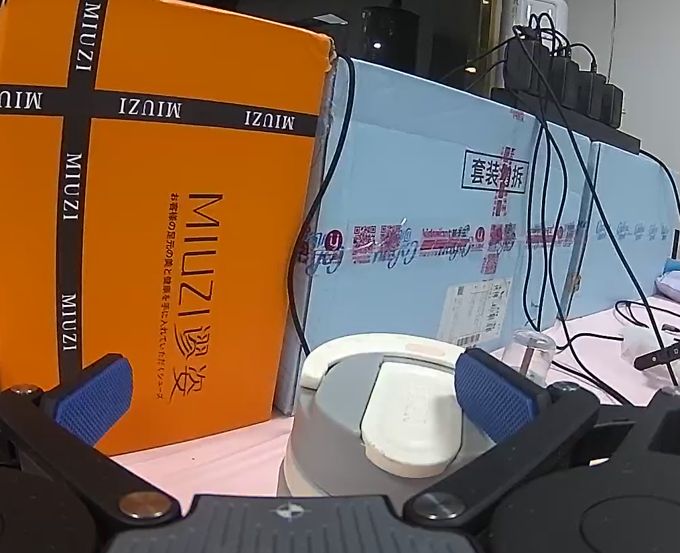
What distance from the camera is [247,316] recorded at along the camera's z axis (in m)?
0.340

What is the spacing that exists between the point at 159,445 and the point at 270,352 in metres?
0.107

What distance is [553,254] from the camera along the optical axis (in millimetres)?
629

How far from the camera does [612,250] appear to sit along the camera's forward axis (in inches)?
30.47

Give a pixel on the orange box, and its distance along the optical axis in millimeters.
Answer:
(157, 218), 270 millimeters

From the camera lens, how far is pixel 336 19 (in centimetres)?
351.7

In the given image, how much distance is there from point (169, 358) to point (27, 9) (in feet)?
0.736

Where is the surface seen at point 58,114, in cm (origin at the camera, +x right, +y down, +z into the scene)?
(-13.9, -7.9, 21.1)

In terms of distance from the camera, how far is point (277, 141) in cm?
30.5

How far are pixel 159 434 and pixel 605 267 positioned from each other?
2.443 ft

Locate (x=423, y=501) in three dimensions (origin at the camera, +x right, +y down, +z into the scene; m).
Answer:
(0.012, 0.032, 0.066)

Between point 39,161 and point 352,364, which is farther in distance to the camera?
point 39,161

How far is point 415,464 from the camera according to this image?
0.121 metres

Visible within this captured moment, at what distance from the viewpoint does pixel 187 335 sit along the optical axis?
0.311m

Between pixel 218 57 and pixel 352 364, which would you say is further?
pixel 218 57

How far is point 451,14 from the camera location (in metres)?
2.863

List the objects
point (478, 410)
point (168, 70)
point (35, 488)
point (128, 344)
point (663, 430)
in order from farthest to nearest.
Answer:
point (128, 344) > point (168, 70) > point (478, 410) > point (663, 430) > point (35, 488)
